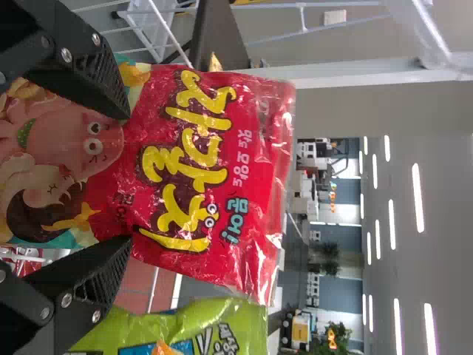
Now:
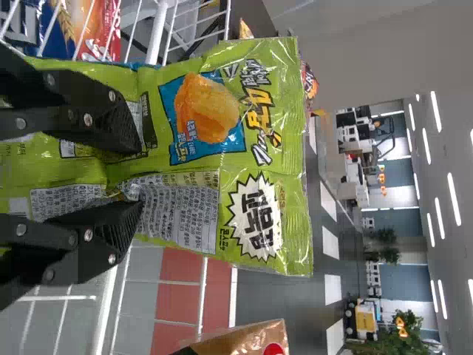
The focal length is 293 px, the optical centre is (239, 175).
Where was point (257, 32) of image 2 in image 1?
[228, 64]
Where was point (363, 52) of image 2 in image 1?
[329, 91]
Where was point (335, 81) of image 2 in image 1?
[299, 112]
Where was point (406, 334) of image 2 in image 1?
[335, 346]
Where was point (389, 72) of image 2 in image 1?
[350, 112]
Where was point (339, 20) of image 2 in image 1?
[311, 57]
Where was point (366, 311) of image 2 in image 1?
[303, 323]
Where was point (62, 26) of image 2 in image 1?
out of view
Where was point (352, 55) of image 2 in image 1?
[318, 91]
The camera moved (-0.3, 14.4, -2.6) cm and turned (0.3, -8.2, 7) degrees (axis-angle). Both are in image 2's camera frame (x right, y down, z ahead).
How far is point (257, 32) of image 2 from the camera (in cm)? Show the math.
In image 1: (228, 64)
Lens distortion: small
With the camera's turn undone = (228, 64) rotated by (-0.3, 8.2, -7) degrees = (257, 65)
Shift in y = 65 - 32 = 33 px
Pixels from centre = 65 - 175 = -110 px
Depth = (focal length * move down - pixels from centre * move ahead) / shift = (293 * 14.4 - (-110) * (-2.6)) / 33 = (4219.2 - 286) / 33 = 3933.2 / 33 = 119.2 cm
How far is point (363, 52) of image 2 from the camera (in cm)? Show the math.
In image 1: (329, 91)
Lens distortion: small
With the camera's turn undone = (329, 91) rotated by (-0.3, 8.2, -7) degrees = (365, 75)
Shift in y = 75 - 52 = 23 px
Pixels from centre = 75 - 175 = -100 px
Depth = (focal length * move down - pixels from centre * move ahead) / shift = (293 * 14.4 - (-100) * (-2.6)) / 23 = (4219.2 - 260) / 23 = 3959.2 / 23 = 172.1 cm
